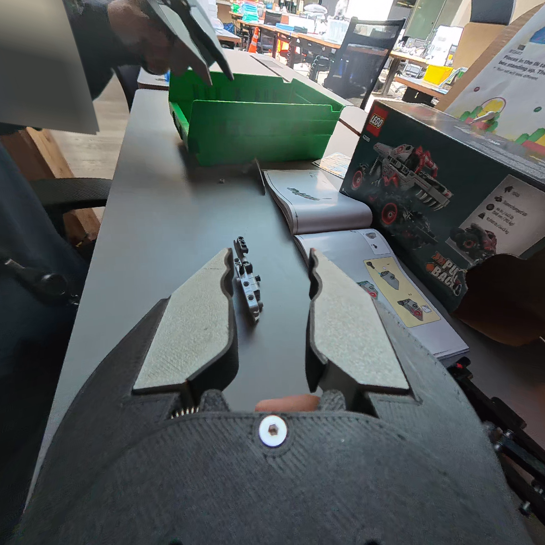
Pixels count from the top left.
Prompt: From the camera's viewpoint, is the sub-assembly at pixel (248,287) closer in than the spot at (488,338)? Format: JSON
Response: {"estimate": true}

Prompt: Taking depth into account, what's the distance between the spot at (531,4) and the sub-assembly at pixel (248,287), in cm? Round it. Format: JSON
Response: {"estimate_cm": 488}

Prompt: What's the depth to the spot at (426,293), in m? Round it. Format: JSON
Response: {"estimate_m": 0.28}

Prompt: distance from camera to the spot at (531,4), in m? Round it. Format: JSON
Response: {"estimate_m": 2.60}

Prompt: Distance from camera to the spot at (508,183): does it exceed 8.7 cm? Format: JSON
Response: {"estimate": true}

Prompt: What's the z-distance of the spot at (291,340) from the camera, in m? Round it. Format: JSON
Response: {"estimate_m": 0.22}

